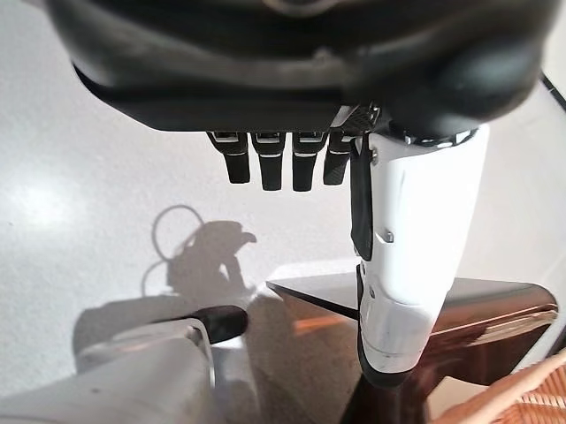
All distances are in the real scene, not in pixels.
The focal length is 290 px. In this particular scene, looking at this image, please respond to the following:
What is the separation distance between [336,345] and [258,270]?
0.224 meters

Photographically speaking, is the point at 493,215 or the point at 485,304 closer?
the point at 485,304

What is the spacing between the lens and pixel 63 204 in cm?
51.9

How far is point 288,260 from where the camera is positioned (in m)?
0.619

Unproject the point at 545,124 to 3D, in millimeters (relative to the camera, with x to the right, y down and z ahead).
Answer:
(973, -317, 1086)

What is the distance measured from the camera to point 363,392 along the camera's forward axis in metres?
0.276

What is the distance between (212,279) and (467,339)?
1.389ft

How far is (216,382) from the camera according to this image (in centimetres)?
50.8

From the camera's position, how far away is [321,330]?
1.947 ft

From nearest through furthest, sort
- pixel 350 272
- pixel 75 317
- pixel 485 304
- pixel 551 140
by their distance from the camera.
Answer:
pixel 485 304 < pixel 75 317 < pixel 350 272 < pixel 551 140

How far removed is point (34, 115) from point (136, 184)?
0.760ft

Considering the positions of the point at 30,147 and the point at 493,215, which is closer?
the point at 30,147

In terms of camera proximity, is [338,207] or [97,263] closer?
[97,263]

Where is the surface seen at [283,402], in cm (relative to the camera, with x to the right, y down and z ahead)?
(-1.2, 36.3, 53.3)

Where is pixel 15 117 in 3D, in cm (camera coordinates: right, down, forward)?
(-52.0, -17.1, 54.0)

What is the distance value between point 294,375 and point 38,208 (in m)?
0.560

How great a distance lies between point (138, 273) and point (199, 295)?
0.380ft

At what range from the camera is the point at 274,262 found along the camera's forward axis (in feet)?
1.992

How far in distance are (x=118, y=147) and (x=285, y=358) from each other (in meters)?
0.533

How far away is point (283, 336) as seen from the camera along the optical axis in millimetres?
567

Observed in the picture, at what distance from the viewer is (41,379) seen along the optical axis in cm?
43.6

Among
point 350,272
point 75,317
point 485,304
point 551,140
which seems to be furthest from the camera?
point 551,140

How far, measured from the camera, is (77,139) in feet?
1.843
